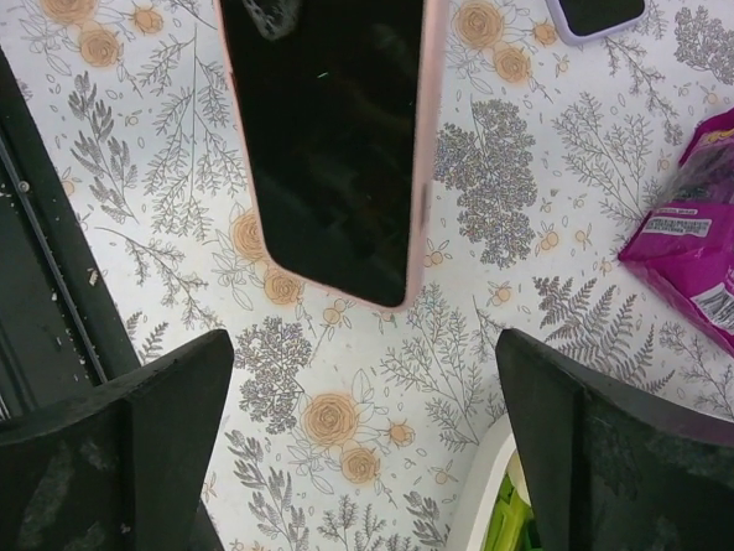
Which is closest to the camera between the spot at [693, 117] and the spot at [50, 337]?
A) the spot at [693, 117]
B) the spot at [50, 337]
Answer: B
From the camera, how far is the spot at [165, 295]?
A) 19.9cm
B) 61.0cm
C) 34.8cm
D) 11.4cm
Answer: C
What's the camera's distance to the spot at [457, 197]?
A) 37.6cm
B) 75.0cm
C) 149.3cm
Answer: A
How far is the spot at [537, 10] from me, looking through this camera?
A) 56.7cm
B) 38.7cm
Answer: B
